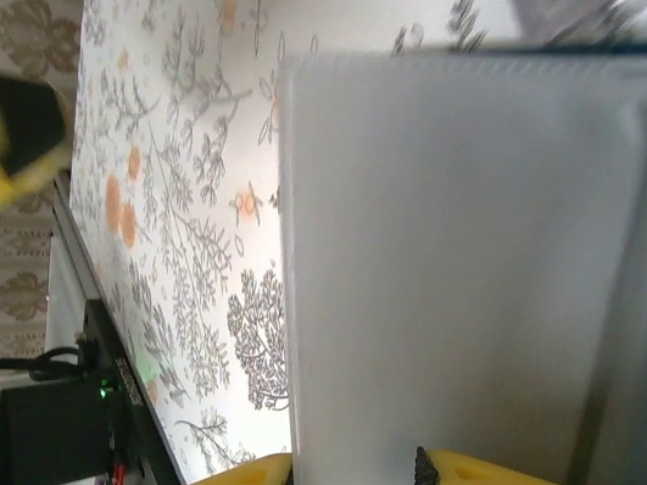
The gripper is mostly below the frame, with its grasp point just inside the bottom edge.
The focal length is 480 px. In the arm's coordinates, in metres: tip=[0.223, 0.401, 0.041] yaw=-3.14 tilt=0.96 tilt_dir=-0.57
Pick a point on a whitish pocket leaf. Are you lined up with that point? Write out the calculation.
Whitish pocket leaf: pixel (449, 244)
Where the gripper would land, going straight down: (369, 470)
Offset right in the image ≈ 0.016 m
Offset up in the image ≈ 0.044 m
Image right, in the arm's axes = (cos(yaw), sin(yaw)) = (cos(-3.14), sin(-3.14)) = (-1.000, -0.002)
Image up, in the arm's axes = (-sin(yaw), cos(yaw)) = (0.002, -1.000)
Move = offset right · image right + offset up · image up = 0.016 · (-1.000, -0.002) + 0.044 · (0.002, -1.000) = (-0.016, -0.044) m
Goal = tip + move = (0.223, 0.401) + (-0.016, -0.044) = (0.207, 0.357) m
Distance to move = √((-0.016)² + (-0.044)²) = 0.047 m
Lined up (within 0.02 m)? 0.047 ≥ 0.02, so no
